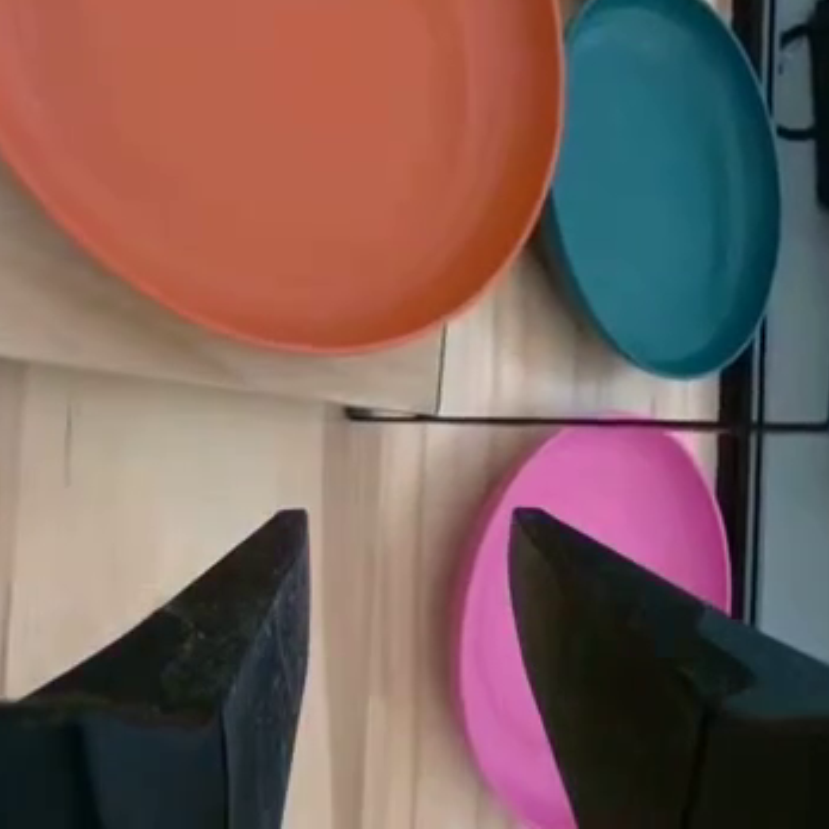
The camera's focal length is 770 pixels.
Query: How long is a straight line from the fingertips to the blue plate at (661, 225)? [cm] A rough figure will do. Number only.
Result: 36
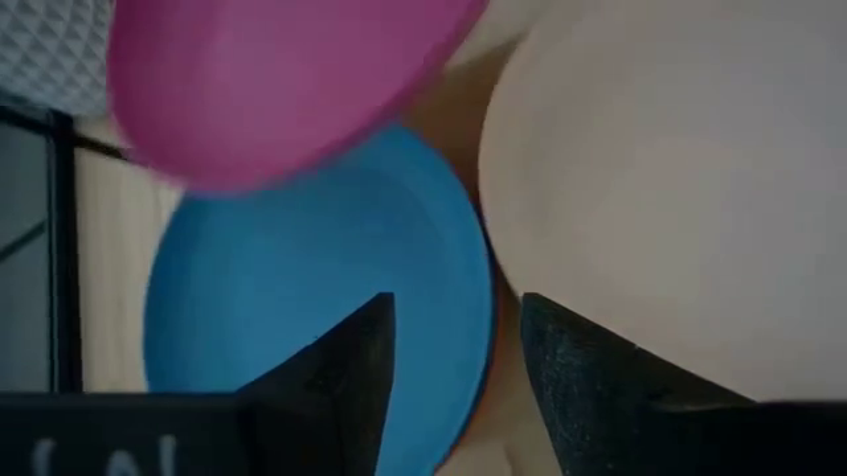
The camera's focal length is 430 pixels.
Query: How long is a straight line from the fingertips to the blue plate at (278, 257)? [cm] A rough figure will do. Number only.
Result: 18
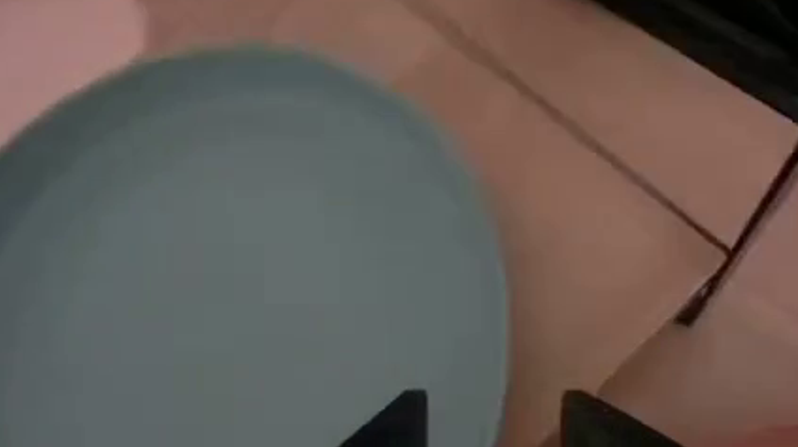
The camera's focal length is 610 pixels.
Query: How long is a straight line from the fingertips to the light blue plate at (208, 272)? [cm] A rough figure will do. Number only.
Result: 12
